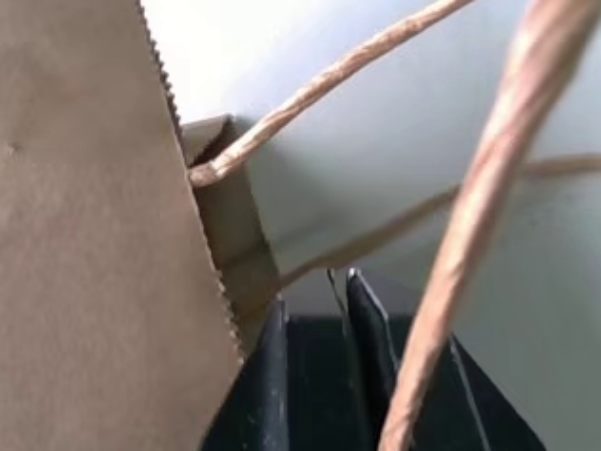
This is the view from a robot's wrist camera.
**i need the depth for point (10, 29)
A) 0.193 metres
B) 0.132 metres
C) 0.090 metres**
B) 0.132 metres

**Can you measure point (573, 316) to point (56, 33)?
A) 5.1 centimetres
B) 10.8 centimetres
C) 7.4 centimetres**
B) 10.8 centimetres

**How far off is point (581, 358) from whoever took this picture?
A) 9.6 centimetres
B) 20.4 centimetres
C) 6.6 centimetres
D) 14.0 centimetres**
D) 14.0 centimetres

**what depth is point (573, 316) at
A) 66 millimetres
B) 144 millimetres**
B) 144 millimetres

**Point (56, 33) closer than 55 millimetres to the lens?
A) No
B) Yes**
A) No

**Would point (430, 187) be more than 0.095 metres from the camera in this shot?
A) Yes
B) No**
A) Yes

